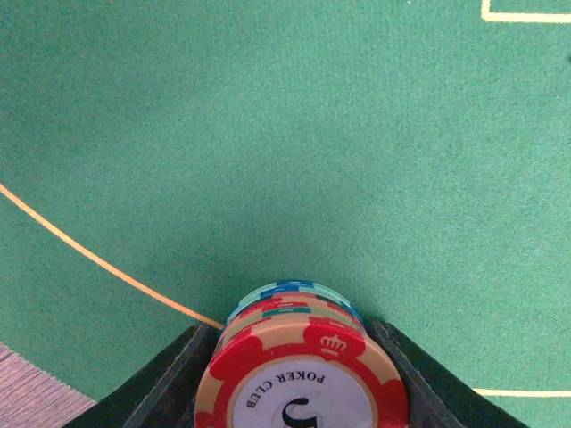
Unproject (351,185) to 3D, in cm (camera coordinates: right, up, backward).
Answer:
(1.5, 0.8, -8.6)

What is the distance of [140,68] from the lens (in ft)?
0.264

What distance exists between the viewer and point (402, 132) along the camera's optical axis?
0.271ft

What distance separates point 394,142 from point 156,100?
5.7 centimetres

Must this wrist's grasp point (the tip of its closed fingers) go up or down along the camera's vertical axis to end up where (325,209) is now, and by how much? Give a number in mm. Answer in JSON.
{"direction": "up", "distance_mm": 37}

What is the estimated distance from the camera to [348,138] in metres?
0.083

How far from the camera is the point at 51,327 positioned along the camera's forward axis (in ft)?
0.312

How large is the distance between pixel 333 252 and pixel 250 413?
41mm

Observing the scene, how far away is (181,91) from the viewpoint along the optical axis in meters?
0.081

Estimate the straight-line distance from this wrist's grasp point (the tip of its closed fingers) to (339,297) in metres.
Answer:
0.020

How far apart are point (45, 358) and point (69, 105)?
7.0 cm

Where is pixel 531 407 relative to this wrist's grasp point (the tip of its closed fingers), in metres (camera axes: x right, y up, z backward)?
(0.068, -0.019, -0.003)

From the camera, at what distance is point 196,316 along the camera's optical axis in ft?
0.307

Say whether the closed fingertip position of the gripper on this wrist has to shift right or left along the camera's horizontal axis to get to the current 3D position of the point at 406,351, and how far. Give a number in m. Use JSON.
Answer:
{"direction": "right", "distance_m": 0.025}

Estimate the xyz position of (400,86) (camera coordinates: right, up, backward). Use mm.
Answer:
(26, 30, -80)

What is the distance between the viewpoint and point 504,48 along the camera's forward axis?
0.257 ft

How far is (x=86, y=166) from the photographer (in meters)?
0.085

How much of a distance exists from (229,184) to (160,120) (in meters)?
0.022

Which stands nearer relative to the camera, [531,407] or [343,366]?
[343,366]

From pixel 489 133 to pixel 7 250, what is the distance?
12.5 cm

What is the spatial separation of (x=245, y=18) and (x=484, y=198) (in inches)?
2.79

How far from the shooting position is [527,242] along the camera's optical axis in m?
0.088

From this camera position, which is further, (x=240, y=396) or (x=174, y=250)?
(x=174, y=250)

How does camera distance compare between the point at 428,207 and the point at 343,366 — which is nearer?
the point at 343,366

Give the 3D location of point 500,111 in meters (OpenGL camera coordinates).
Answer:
(0.050, 0.025, -0.081)
